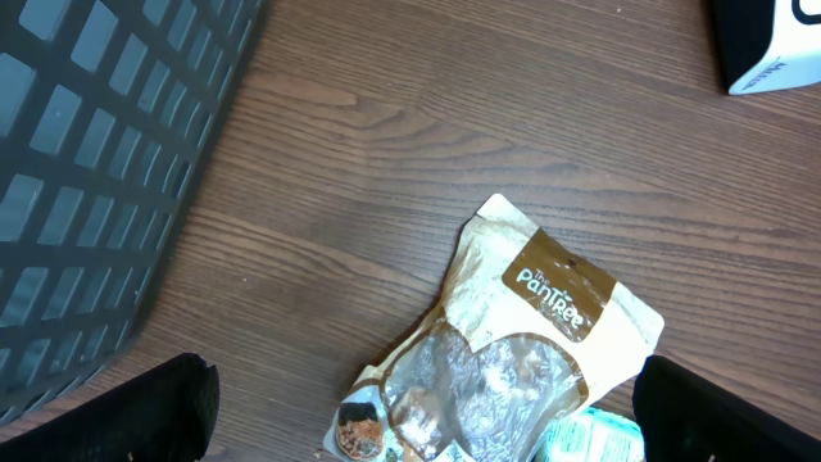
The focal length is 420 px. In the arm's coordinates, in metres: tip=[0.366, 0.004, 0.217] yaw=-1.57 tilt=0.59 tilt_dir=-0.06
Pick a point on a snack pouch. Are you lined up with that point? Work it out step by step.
Snack pouch: pixel (536, 333)
Going straight down, the gripper lands at: (396, 314)
Offset right in the picture: about 0.096 m
Offset up in the picture: about -0.010 m
Picture right, in the arm's axes = (cos(yaw), sin(yaw)) = (cos(-1.57), sin(-1.57)) = (0.001, -1.000)
Picture up, in the arm's axes = (-sin(yaw), cos(yaw)) = (1.000, 0.001)
Move = offset right * picture right + offset up * picture up = 0.096 * (0.001, -1.000) + (-0.010) * (1.000, 0.001) = (-0.010, -0.096) m
Target = tip + move = (0.366, 0.004) + (-0.010, -0.096) = (0.356, -0.092) m
Distance to move = sqrt((-0.010)^2 + (-0.096)^2) = 0.097 m
Lined up (within 0.02 m)? 0.097 >= 0.02, so no
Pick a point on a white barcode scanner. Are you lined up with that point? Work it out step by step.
White barcode scanner: pixel (767, 30)
Going straight down, the gripper lands at: (396, 314)
Offset right in the picture: about 0.260 m
Offset up in the picture: about 0.206 m
Picture right, in the arm's axes = (cos(yaw), sin(yaw)) = (cos(-1.57), sin(-1.57)) = (0.001, -1.000)
Picture up, in the arm's axes = (-sin(yaw), cos(yaw)) = (1.000, 0.001)
Move = offset right * picture right + offset up * picture up = 0.260 * (0.001, -1.000) + 0.206 * (1.000, 0.001) = (0.206, -0.260) m
Target = tip + move = (0.366, 0.004) + (0.206, -0.260) = (0.572, -0.256) m
Distance to move = sqrt(0.206^2 + (-0.260)^2) = 0.332 m
Lined up (within 0.02 m)? 0.332 >= 0.02, so no
